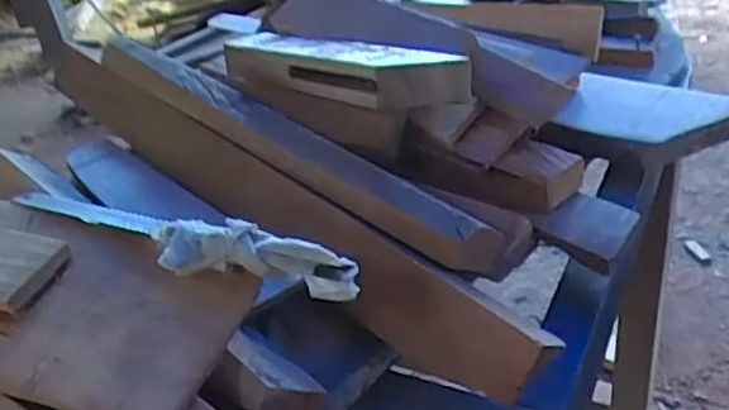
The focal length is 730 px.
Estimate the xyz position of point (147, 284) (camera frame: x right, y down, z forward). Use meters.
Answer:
(-0.130, 0.047, 0.437)

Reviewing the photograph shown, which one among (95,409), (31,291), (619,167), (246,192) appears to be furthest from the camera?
(619,167)

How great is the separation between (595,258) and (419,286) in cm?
13.0

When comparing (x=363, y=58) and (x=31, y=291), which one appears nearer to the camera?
(x=31, y=291)

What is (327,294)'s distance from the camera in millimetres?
398

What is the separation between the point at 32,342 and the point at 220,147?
22.6cm

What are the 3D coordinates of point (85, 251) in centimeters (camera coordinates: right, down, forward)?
(-18.2, 3.0, 47.8)

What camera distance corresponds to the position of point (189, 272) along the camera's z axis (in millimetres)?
429

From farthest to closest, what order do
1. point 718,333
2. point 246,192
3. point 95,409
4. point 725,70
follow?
point 725,70 → point 718,333 → point 246,192 → point 95,409

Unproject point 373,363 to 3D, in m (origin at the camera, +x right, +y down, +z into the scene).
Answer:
(0.006, 0.097, 0.449)

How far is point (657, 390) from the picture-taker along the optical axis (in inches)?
49.83

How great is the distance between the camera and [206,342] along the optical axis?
39.1 centimetres

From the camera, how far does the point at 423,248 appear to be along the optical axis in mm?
466

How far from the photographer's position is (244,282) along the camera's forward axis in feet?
1.366

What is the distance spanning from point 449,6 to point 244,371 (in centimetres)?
57.2

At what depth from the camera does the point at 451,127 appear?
549 mm

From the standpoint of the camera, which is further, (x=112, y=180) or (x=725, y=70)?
(x=725, y=70)

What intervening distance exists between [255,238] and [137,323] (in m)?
0.082

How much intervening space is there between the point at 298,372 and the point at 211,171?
0.225 metres

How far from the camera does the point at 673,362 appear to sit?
1.321 meters

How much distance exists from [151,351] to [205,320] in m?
0.033

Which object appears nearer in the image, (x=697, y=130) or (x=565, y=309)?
(x=565, y=309)

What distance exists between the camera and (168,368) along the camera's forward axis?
1.262 ft
